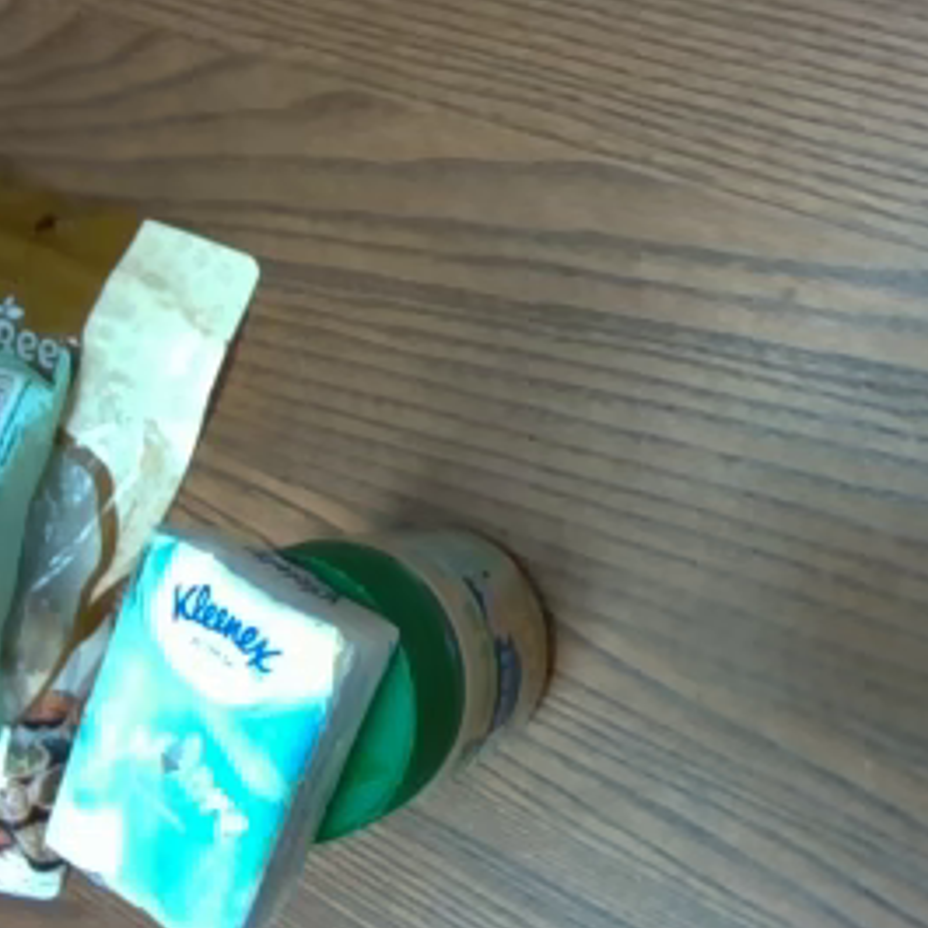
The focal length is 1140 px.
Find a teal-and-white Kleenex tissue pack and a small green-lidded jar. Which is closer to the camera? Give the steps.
Teal-and-white Kleenex tissue pack: at (243, 663), depth ≈ 22.2 cm
Small green-lidded jar: at (439, 579), depth ≈ 27.3 cm
Depths: 22.2 < 27.3
Answer: teal-and-white Kleenex tissue pack
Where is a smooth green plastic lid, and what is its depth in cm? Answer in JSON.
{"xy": [407, 733], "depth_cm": 24.1}
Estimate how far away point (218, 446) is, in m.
0.358
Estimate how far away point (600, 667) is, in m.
0.312
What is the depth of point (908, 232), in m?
0.281
